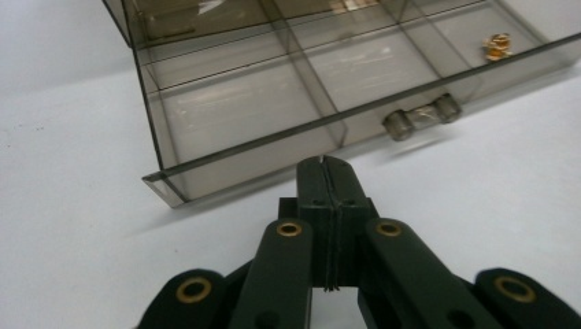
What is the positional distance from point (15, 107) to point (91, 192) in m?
0.071

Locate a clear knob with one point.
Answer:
[419,118]

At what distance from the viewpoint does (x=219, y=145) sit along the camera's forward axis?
5.58 inches

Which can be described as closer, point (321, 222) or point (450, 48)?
point (321, 222)

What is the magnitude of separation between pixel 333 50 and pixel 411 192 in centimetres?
9.4

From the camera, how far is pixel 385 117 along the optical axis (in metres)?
0.129

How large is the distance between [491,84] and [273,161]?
0.114 meters

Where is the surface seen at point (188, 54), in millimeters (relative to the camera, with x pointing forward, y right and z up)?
(170, -59, 64)

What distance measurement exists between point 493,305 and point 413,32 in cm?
17.1

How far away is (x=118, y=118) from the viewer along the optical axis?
0.491 feet

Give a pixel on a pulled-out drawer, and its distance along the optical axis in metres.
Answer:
(329,103), 0.153 metres

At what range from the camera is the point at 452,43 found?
0.177m

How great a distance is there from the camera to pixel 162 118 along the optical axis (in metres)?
0.148

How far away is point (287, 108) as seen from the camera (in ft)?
0.501

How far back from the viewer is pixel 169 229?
123 mm

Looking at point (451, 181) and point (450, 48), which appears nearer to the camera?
point (451, 181)

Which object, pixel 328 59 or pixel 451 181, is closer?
pixel 451 181

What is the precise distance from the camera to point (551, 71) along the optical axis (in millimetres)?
166

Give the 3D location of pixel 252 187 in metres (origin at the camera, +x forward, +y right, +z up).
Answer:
(0.133, -0.017, -0.010)
